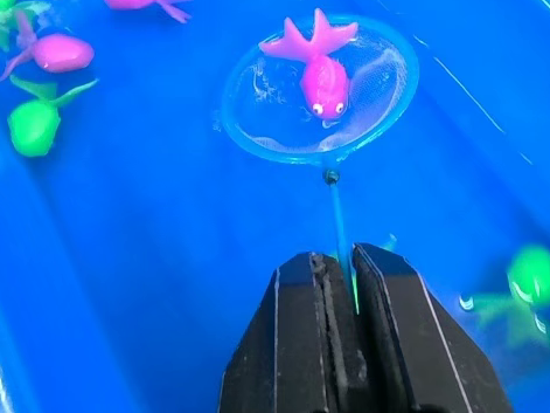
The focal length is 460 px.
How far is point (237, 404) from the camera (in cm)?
5.8
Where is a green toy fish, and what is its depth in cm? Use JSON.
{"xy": [533, 275], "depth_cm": 16.4}
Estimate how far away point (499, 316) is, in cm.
16.9
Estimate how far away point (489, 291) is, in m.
0.174
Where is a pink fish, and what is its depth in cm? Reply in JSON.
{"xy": [57, 53], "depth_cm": 19.6}
